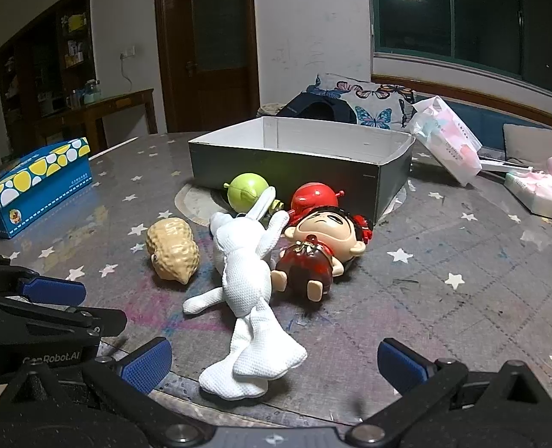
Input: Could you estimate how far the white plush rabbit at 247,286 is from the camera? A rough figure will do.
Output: Approximately 20 centimeters
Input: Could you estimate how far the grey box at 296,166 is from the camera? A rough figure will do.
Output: Approximately 36 centimeters
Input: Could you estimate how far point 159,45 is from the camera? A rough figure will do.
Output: Approximately 223 centimeters
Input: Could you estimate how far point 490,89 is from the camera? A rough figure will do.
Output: Approximately 196 centimeters
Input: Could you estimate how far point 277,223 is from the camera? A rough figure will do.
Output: Approximately 24 centimeters
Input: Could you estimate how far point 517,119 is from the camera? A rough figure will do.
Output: Approximately 159 centimeters
